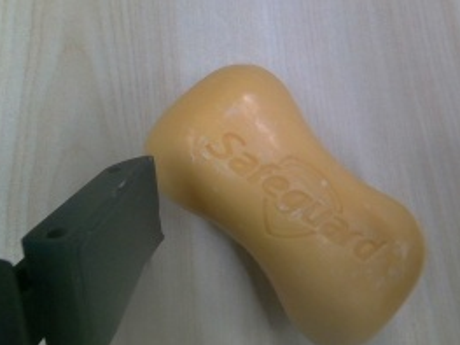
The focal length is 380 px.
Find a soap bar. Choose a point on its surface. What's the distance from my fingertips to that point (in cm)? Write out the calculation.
Where the fingertips would meet: at (311, 172), depth ≈ 11.2 cm
Soap bar: at (287, 207), depth ≈ 10.5 cm
Forward = object depth - fingertip depth = 10.5 - 11.2 = -0.7 cm
Right of the fingertips ≈ -0.7 cm
Down from the fingertips ≈ 0.9 cm
Total distance = √(forward² + right² + down²) = √((-0.7)² + (-0.7)² + 0.9²) = 1.3 cm
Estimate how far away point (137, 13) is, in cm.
14.2
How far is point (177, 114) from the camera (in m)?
0.111
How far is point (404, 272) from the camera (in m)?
0.109
